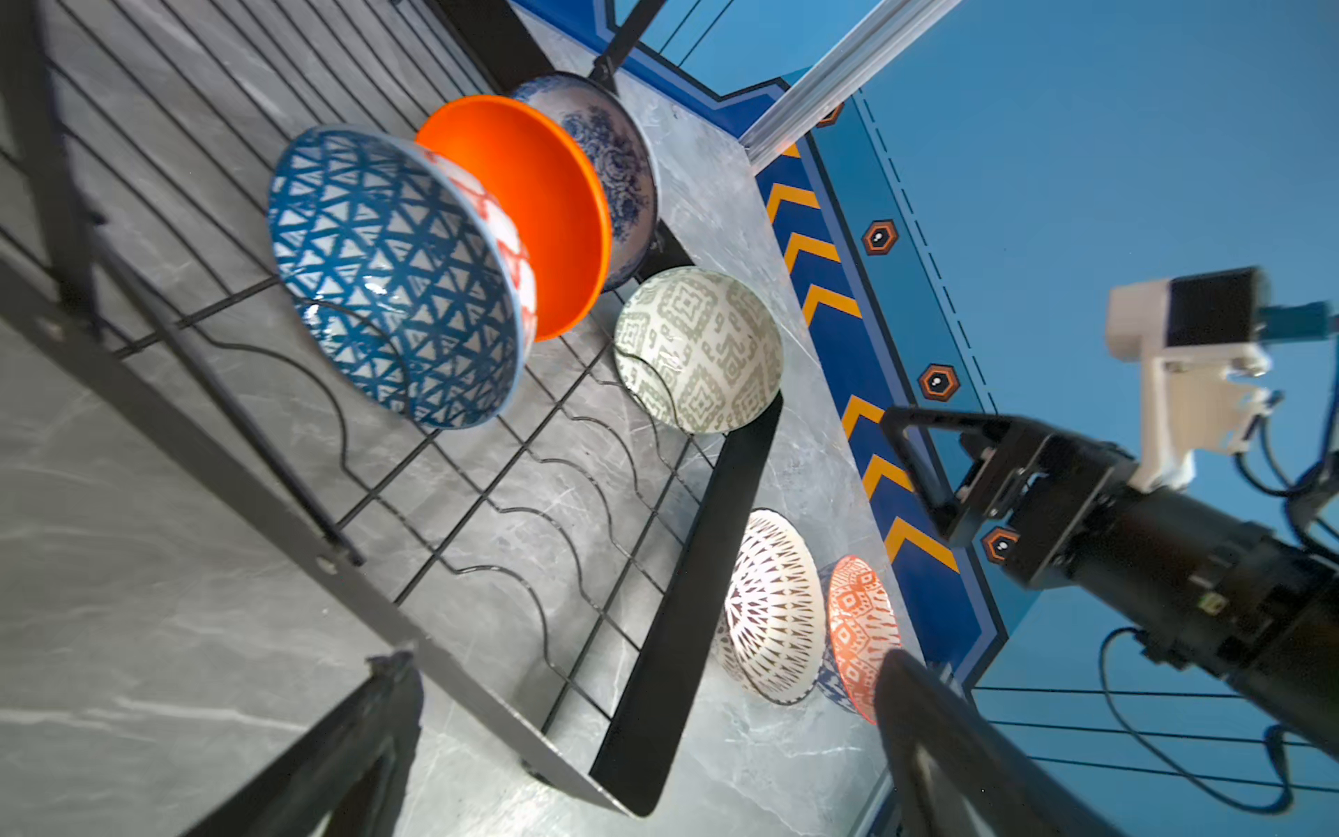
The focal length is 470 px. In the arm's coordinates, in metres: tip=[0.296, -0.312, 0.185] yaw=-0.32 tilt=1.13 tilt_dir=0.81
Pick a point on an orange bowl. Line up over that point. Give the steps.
Orange bowl: at (485, 132)
Where the gripper would land: (385, 683)
Offset right in the picture ≈ -0.034 m (measured parallel to the ground, though from here the point appears right of the landing spot)
Offset up in the picture ≈ 0.226 m
Picture right, in the arm's axes = (cos(yaw), sin(yaw)) = (cos(-0.32), sin(-0.32)) = (0.949, -0.315)
Picture up, in the arm's axes = (-sin(yaw), cos(yaw)) = (0.315, 0.949)
Move = offset right × picture right + offset up × picture up = -0.034 × (0.949, -0.315) + 0.226 × (0.315, 0.949) = (0.039, 0.225) m
Goal = tip + move = (0.296, -0.312) + (0.039, 0.225) = (0.335, -0.087) m
Length of the move = √(0.039² + 0.225²) = 0.228 m
Lined up to begin with (within 0.02 m)? 0.228 ≥ 0.02, so no
